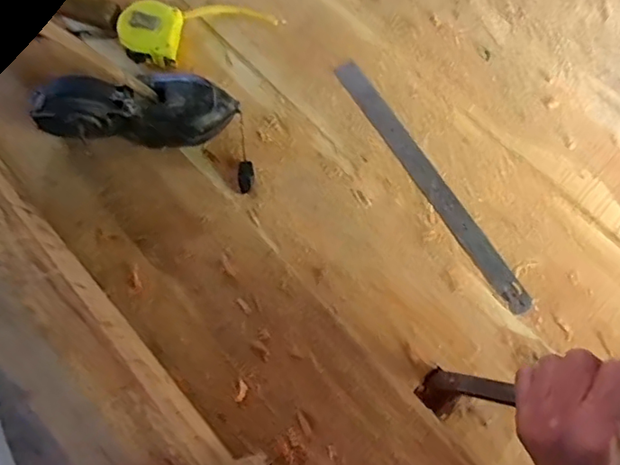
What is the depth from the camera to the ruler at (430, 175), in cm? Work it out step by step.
Edge pixels: (341, 64), (526, 311)
Actual span parallel to the image plane ≈ 32.2 cm
Span in pixels = √((526 - 341)² + (311 - 64)²) = 309 px
Focal length ≈ 580 px
Distance = focal length × actual span / span in pixels = 580 × 32.2 / 309 = 60.4 cm
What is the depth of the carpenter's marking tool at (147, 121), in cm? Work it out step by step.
Edge pixels: (29, 111), (241, 111)
Actual span parallel to the image plane ≈ 21.2 cm
Span in pixels = 241 - 29 = 212 px
Distance = focal length × actual span / span in pixels = 580 × 21.2 / 212 = 58.0 cm
